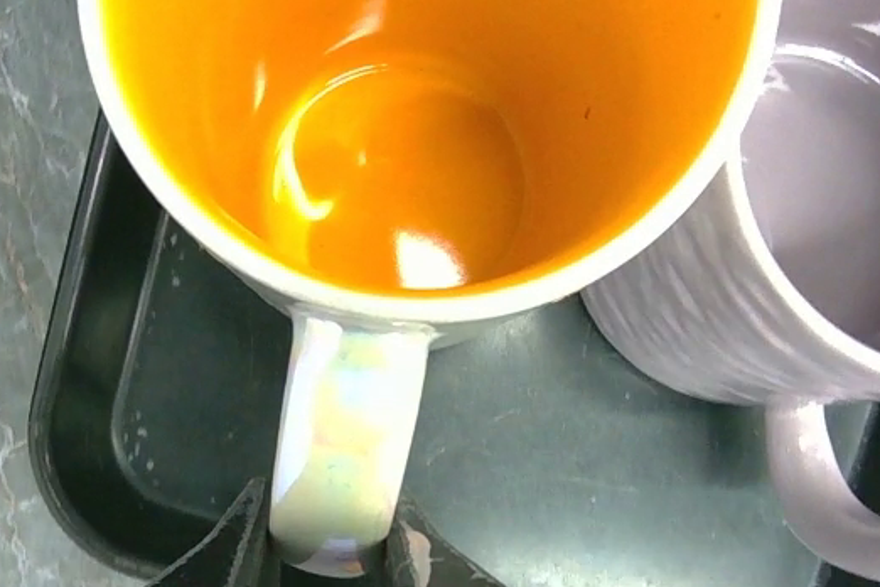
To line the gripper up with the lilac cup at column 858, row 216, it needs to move 0.145 m to the right.
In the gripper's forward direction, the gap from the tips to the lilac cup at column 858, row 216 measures 0.083 m.
